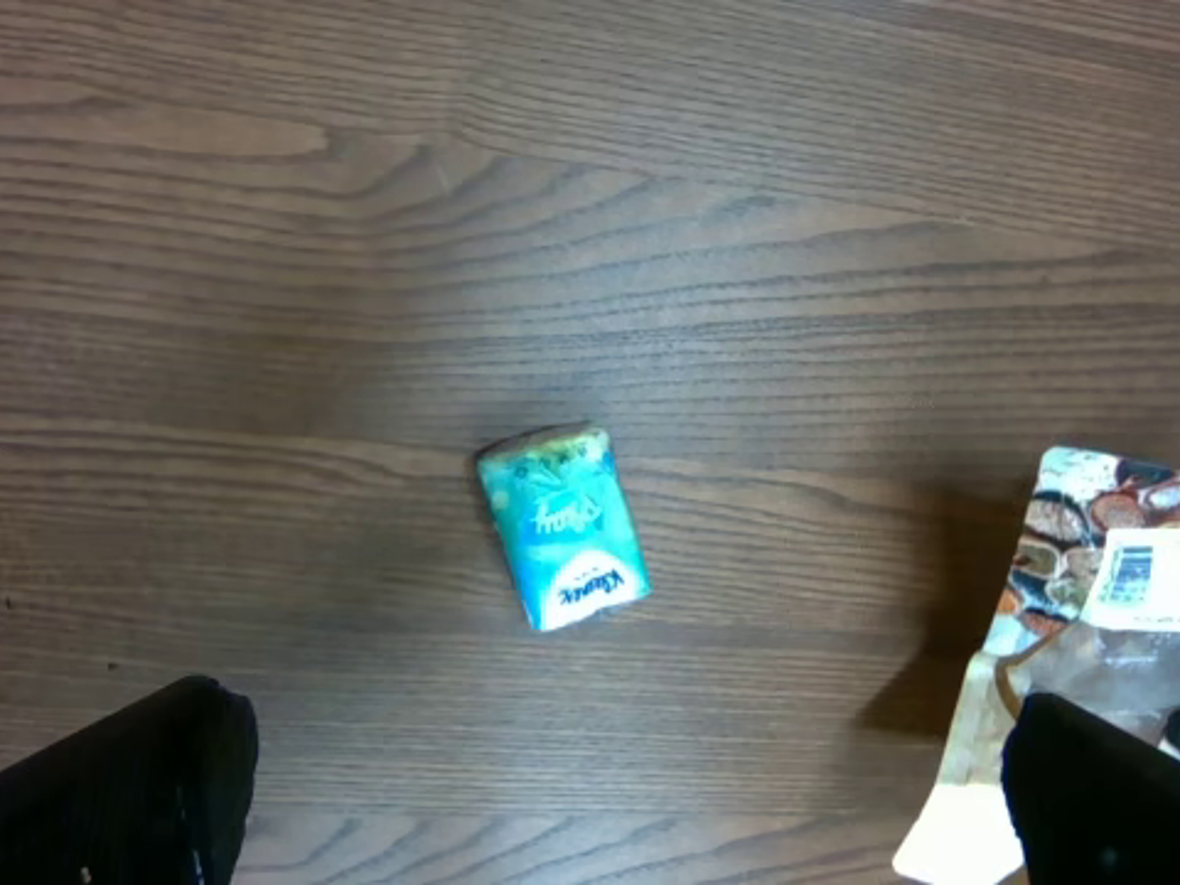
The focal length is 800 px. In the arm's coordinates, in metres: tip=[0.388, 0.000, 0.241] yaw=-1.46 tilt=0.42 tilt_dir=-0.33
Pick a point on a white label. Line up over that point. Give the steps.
White label: pixel (1164, 591)
Where the gripper would land: (515, 491)
Offset right in the image ~ 0.211 m
Offset up in the image ~ -0.027 m
Image right, in the arm's axes = (cos(yaw), sin(yaw)) = (cos(-1.46), sin(-1.46)) = (0.111, -0.994)
Image up, in the arm's axes = (-sin(yaw), cos(yaw)) = (0.994, 0.111)
Move = offset right * image right + offset up * image up = 0.211 * (0.111, -0.994) + (-0.027) * (0.994, 0.111) = (-0.003, -0.213) m
Goal = tip + move = (0.388, 0.000) + (-0.003, -0.213) = (0.385, -0.213) m
Length of the move = sqrt((-0.003)**2 + (-0.213)**2) = 0.213 m
Lined up to begin with (within 0.02 m)? 0.213 >= 0.02, so no
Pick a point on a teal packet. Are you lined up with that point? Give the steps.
Teal packet: pixel (551, 483)
Where the gripper would land: (515, 491)
Offset right in the image ~ 0.013 m
Offset up in the image ~ 0.004 m
Image right, in the arm's axes = (cos(yaw), sin(yaw)) = (cos(-1.46), sin(-1.46)) = (0.111, -0.994)
Image up, in the arm's axes = (-sin(yaw), cos(yaw)) = (0.994, 0.111)
Move = offset right * image right + offset up * image up = 0.013 * (0.111, -0.994) + 0.004 * (0.994, 0.111) = (0.005, -0.012) m
Goal = tip + move = (0.388, 0.000) + (0.005, -0.012) = (0.393, -0.012) m
Length of the move = sqrt(0.005**2 + (-0.012)**2) = 0.013 m
Lined up (within 0.02 m)? 0.013 < 0.02, so yes
